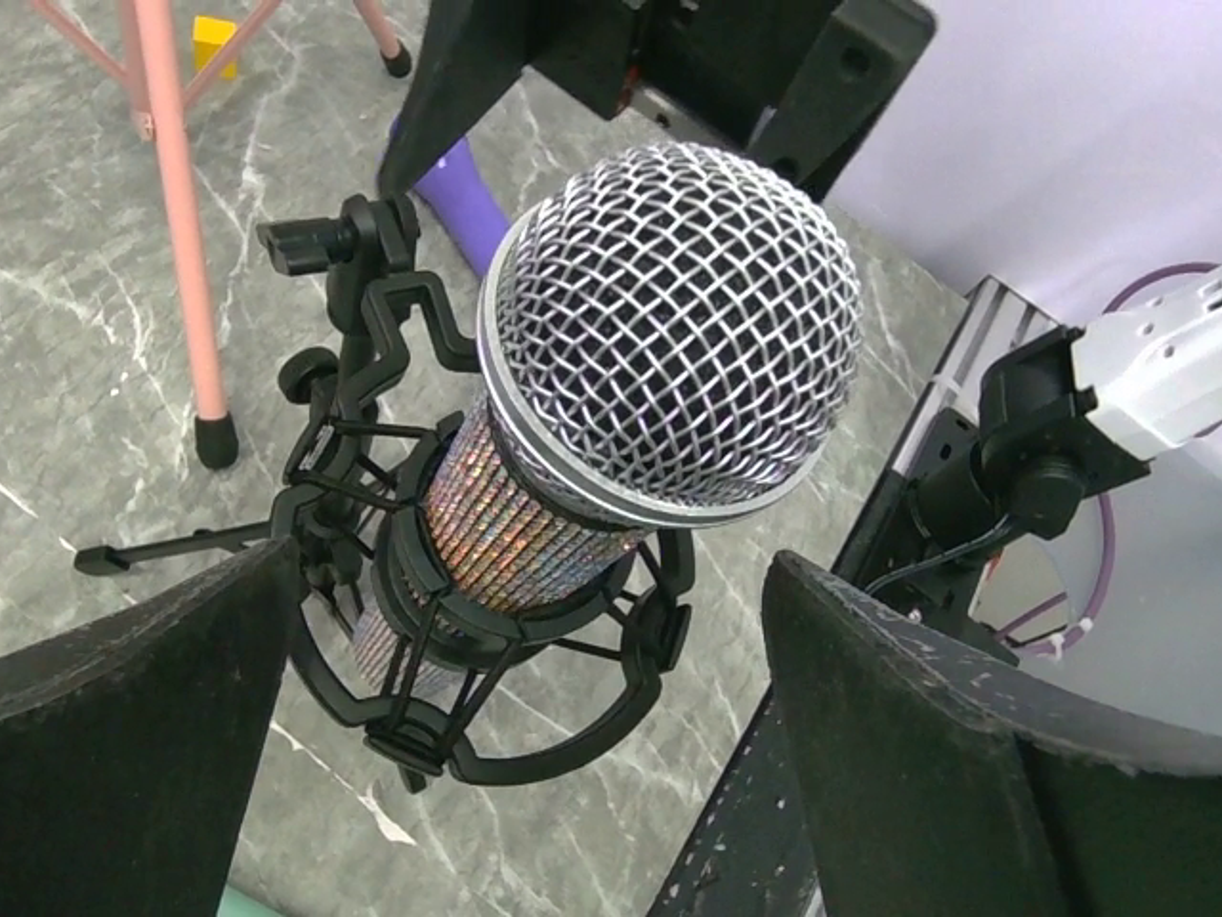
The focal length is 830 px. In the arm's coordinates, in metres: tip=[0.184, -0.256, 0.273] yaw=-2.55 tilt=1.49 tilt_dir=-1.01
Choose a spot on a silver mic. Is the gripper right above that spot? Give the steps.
Silver mic: pixel (669, 310)
Spot straight below the gripper: (529, 560)
Error right in the picture ≈ -0.002 m
Error up in the picture ≈ 0.001 m
Picture right, in the arm's axes = (cos(yaw), sin(yaw)) = (cos(-2.55), sin(-2.55)) = (-0.830, -0.558)
Picture up, in the arm's axes = (-sin(yaw), cos(yaw)) = (0.558, -0.830)
Move = error right * picture right + error up * picture up = -0.002 * (-0.830, -0.558) + 0.001 * (0.558, -0.830) = (0.002, 0.000) m
Target = tip + move = (0.184, -0.256) + (0.002, 0.000) = (0.186, -0.256) m
Distance to move = sqrt(0.002^2 + 0.000^2) = 0.002 m
Lined up (within 0.02 m)? 0.002 < 0.02, so yes
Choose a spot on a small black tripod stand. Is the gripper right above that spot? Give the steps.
Small black tripod stand: pixel (354, 247)
Spot straight below the gripper: (529, 560)
Error right in the picture ≈ -0.042 m
Error up in the picture ≈ 0.083 m
Picture right, in the arm's axes = (cos(yaw), sin(yaw)) = (cos(-2.55), sin(-2.55)) = (-0.830, -0.558)
Picture up, in the arm's axes = (-sin(yaw), cos(yaw)) = (0.558, -0.830)
Move = error right * picture right + error up * picture up = -0.042 * (-0.830, -0.558) + 0.083 * (0.558, -0.830) = (0.081, -0.045) m
Target = tip + move = (0.184, -0.256) + (0.081, -0.045) = (0.265, -0.301) m
Distance to move = sqrt(0.081^2 + (-0.045)^2) = 0.093 m
Lined up (within 0.02 m)? 0.093 >= 0.02, so no
